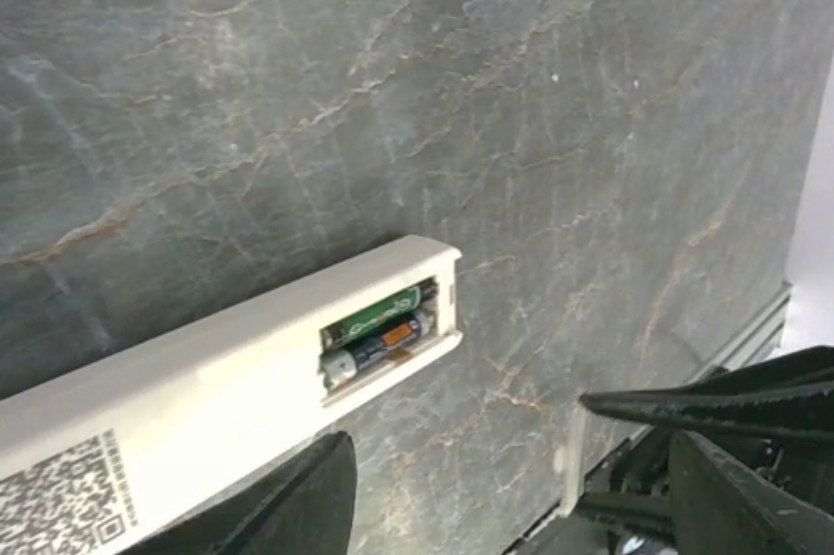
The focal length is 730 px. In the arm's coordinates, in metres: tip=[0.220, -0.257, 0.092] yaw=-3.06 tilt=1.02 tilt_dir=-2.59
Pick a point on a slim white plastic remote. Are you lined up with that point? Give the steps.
Slim white plastic remote: at (39, 483)
Where the gripper would land, going straight down: (297, 359)
Gap right in the picture ≈ -0.062 m
Gap up in the picture ≈ 0.002 m
Picture right, in the arm's axes = (cos(yaw), sin(yaw)) = (cos(-3.06), sin(-3.06)) = (-0.997, -0.082)
Picture up, in the arm's axes = (-sin(yaw), cos(yaw)) = (0.082, -0.997)
Move = gap right × picture right + gap up × picture up = -0.062 × (-0.997, -0.082) + 0.002 × (0.082, -0.997) = (0.062, 0.003) m
Target = tip + move = (0.220, -0.257) + (0.062, 0.003) = (0.282, -0.254) m
Length of the move = √(0.062² + 0.003²) = 0.062 m
Lined up (within 0.02 m)? 0.062 ≥ 0.02, so no
